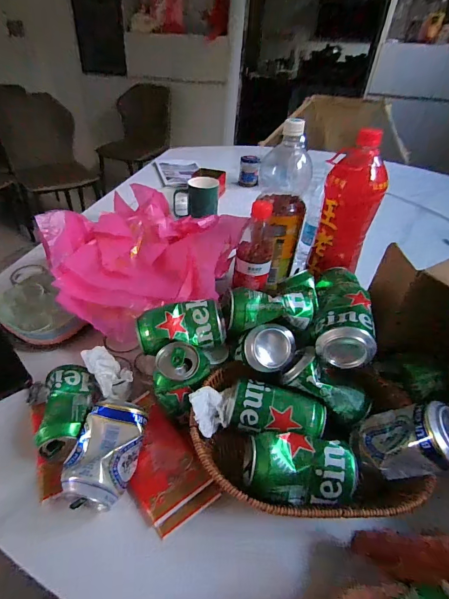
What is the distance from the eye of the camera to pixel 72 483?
0.323m

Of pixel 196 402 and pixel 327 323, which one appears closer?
pixel 196 402

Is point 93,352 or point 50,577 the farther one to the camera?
point 93,352

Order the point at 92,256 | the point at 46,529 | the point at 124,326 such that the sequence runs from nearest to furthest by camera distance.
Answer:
the point at 46,529 < the point at 124,326 < the point at 92,256

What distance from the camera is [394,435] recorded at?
37.5 centimetres

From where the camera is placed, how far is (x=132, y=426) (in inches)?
14.29

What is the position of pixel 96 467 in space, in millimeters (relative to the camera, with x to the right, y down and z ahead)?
(-132, 173, 323)

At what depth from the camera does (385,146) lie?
5.898 ft

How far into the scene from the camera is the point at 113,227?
0.571m

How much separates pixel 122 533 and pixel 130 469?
6.4cm

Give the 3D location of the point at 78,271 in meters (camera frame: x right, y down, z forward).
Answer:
(-0.219, -0.040, 0.493)

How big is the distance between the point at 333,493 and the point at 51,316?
48.2 cm

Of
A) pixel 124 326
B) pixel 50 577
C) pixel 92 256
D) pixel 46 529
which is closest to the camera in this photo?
pixel 50 577

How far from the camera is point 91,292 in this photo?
471mm

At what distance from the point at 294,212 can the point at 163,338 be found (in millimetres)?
328

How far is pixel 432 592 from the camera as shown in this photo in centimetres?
22.1

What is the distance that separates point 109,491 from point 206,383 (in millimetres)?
160

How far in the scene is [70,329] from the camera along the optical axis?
51.7cm

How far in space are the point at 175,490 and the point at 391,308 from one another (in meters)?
0.364

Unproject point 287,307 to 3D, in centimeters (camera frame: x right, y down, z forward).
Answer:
(7.4, 1.1, 41.2)

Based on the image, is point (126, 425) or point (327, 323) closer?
point (126, 425)

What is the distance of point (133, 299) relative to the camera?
46.9 cm

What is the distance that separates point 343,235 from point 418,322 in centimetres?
17.5
